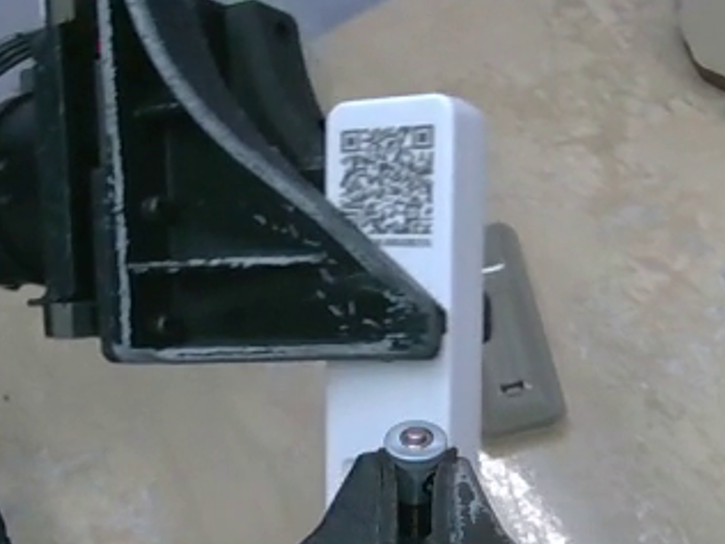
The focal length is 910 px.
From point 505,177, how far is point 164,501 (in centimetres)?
28.0

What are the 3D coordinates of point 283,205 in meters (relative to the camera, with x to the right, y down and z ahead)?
(-0.019, -0.016, 0.222)

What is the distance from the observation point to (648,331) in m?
0.482

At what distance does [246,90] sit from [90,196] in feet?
0.186

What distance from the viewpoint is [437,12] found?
668 millimetres

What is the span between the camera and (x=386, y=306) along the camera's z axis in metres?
0.209

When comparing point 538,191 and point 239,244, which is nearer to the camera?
point 239,244

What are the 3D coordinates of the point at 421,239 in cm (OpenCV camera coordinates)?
(1.4, -0.7, 21.3)

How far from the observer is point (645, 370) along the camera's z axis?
1.536 feet

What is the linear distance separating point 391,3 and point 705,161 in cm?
27.0

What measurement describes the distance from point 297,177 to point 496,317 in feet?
0.920

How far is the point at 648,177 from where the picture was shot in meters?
0.540

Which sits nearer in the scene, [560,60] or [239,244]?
[239,244]

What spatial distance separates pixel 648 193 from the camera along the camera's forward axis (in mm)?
534

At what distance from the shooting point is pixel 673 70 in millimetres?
585

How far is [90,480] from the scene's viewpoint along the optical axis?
51.1cm

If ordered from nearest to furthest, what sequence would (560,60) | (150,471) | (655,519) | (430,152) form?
(430,152), (655,519), (150,471), (560,60)

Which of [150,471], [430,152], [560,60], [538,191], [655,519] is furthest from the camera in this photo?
[560,60]

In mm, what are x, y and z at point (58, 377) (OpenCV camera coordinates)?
(-184, 65, 559)

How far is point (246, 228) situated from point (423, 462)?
108mm

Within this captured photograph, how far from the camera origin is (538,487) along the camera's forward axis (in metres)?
0.445

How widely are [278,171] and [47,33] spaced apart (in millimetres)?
71

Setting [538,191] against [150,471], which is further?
[538,191]
